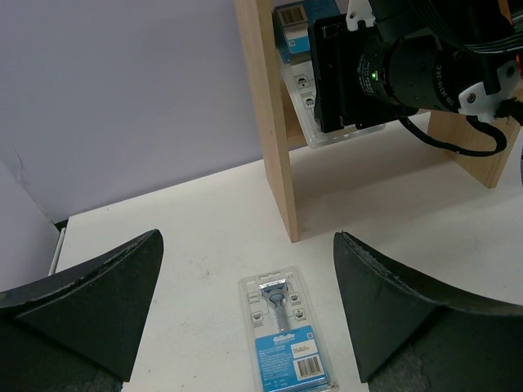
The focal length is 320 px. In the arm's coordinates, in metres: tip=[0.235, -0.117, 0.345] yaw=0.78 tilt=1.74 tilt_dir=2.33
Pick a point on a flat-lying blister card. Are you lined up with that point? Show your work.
Flat-lying blister card: at (282, 314)
Going straight down, the gripper lands: below the picture
Gap right in the picture ~ -0.015 m
Gap up in the picture ~ 0.146 m
Picture right, in the arm's axes = (cos(yaw), sin(yaw)) = (cos(0.78), sin(0.78)) = (0.711, 0.703)
Picture up, in the arm's axes = (-sin(yaw), cos(yaw)) = (-0.703, 0.711)
Move = gap right * picture right + gap up * picture up = -0.015 * (0.711, 0.703) + 0.146 * (-0.703, 0.711) = (-0.113, 0.093) m
Goal = tip + move = (0.235, -0.117) + (-0.113, 0.093) = (0.122, -0.024) m
Length of the move = sqrt((-0.113)**2 + 0.093**2) = 0.146 m
Lined up (within 0.02 m)? 0.146 >= 0.02, so no
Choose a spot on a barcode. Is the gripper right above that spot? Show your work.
Barcode: at (308, 366)
Going straight down, the gripper lands: below the picture
Gap right in the picture ~ 0.017 m
Gap up in the picture ~ 0.064 m
Picture right, in the arm's axes = (cos(yaw), sin(yaw)) = (cos(0.78), sin(0.78)) = (0.711, 0.703)
Picture up, in the arm's axes = (-sin(yaw), cos(yaw)) = (-0.703, 0.711)
Move = gap right * picture right + gap up * picture up = 0.017 * (0.711, 0.703) + 0.064 * (-0.703, 0.711) = (-0.033, 0.057) m
Goal = tip + move = (0.235, -0.117) + (-0.033, 0.057) = (0.202, -0.060) m
Length of the move = sqrt((-0.033)**2 + 0.057**2) = 0.066 m
Lined up (within 0.02 m)? 0.066 >= 0.02, so no
